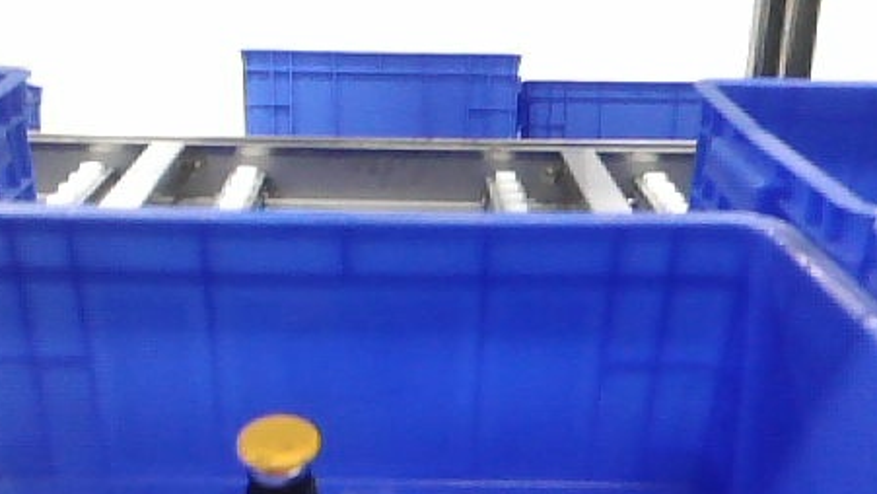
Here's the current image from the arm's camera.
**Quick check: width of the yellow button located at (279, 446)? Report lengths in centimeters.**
3.7 cm.

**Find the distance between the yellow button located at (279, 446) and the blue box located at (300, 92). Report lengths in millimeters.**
1156 mm.

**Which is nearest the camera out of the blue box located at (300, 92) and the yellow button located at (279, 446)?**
The yellow button.

